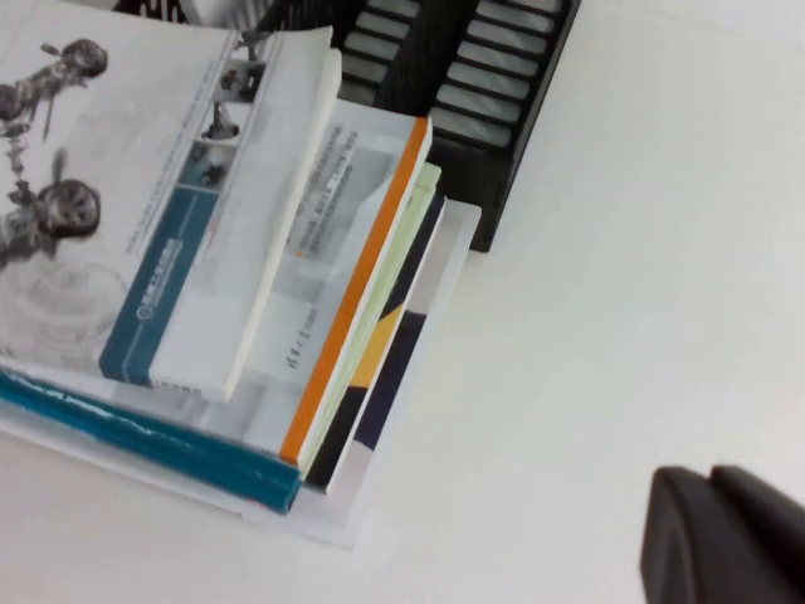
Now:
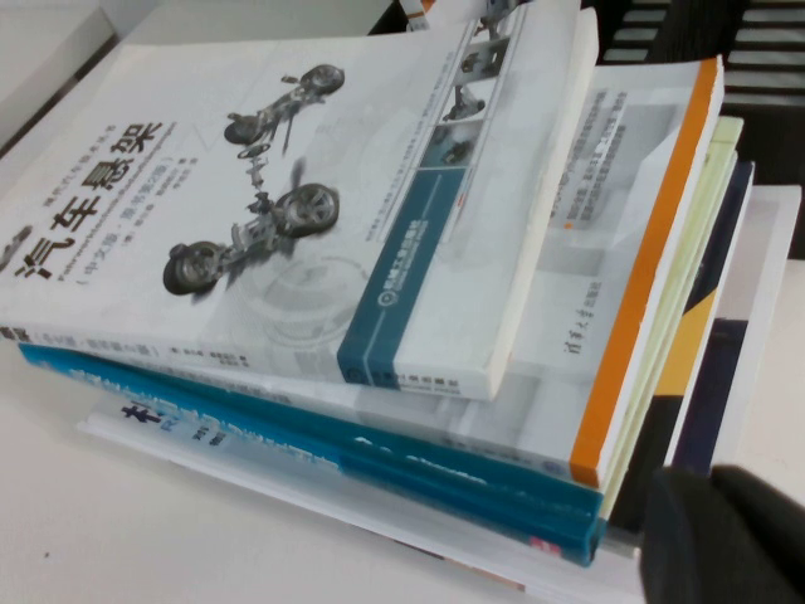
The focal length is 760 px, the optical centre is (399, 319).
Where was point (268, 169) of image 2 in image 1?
[28, 154]
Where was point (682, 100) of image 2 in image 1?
[397, 152]
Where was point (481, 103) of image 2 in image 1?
[235, 128]
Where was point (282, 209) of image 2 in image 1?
[44, 203]
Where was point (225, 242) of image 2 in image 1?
out of view
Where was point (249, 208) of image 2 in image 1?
[10, 196]
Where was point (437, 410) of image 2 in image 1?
[182, 407]
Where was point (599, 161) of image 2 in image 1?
[328, 197]
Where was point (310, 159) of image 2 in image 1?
[71, 150]
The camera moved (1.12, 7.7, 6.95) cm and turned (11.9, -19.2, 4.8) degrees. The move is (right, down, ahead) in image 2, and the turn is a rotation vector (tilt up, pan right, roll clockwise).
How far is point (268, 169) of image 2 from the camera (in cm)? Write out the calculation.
Same point in image 1: (28, 154)
Lens distortion: small
Without the rotation = (28, 154) rotated by (-11.9, 19.2, -4.8) degrees = (308, 341)
Shift in y = 341 - 169 = 172 px
Pixels from centre = 341 - 319 = 22 px
Depth = (focal length * move down - pixels from centre * move ahead) / shift = (760 * 7.7 - 22 * 6.95) / 172 = (5852 - 152.9) / 172 = 5699.1 / 172 = 33.1 cm
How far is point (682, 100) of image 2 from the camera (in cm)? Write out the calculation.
Same point in image 1: (397, 152)
Lens distortion: small
Without the rotation = (397, 152) rotated by (-11.9, 19.2, -4.8) degrees = (651, 299)
Shift in y = 299 - 100 = 199 px
Pixels from centre = 299 - 319 = -20 px
Depth = (focal length * move down - pixels from centre * move ahead) / shift = (760 * 7.7 - (-20) * 6.95) / 199 = (5852 - (-139)) / 199 = 5991 / 199 = 30.1 cm
